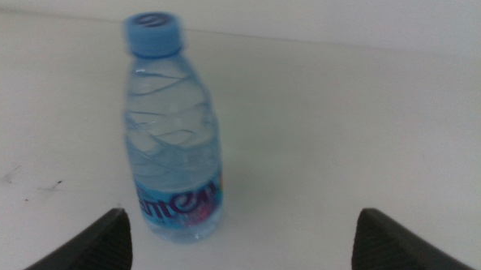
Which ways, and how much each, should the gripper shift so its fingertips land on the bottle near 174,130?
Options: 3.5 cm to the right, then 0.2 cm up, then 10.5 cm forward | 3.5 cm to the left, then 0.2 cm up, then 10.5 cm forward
3.5 cm to the left, then 0.2 cm up, then 10.5 cm forward
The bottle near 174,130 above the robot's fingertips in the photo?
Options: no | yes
yes
